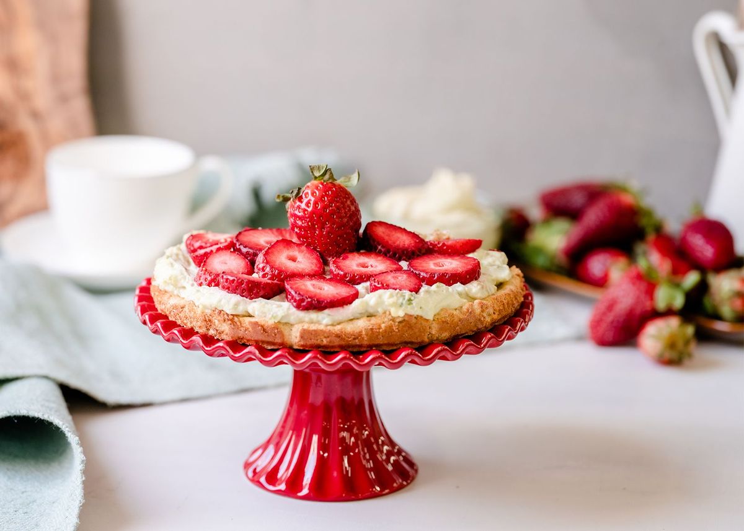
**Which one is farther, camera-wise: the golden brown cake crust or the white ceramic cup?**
white ceramic cup

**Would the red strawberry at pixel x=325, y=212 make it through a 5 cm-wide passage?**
Yep.

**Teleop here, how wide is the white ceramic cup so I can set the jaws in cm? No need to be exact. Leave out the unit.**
9

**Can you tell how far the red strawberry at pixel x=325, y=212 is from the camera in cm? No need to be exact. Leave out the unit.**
63

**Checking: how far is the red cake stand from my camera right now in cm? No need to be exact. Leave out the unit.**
67

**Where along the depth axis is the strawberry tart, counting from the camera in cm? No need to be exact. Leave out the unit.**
61

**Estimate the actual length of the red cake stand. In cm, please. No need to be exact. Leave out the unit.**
18

